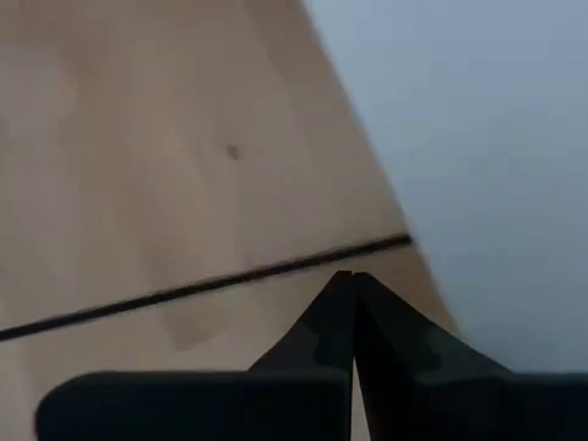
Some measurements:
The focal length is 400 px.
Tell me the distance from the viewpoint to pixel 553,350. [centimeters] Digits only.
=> 6.9
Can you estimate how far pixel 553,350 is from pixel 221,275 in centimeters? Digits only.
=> 12.1
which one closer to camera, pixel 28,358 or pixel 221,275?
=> pixel 221,275
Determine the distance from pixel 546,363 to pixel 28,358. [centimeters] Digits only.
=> 22.5
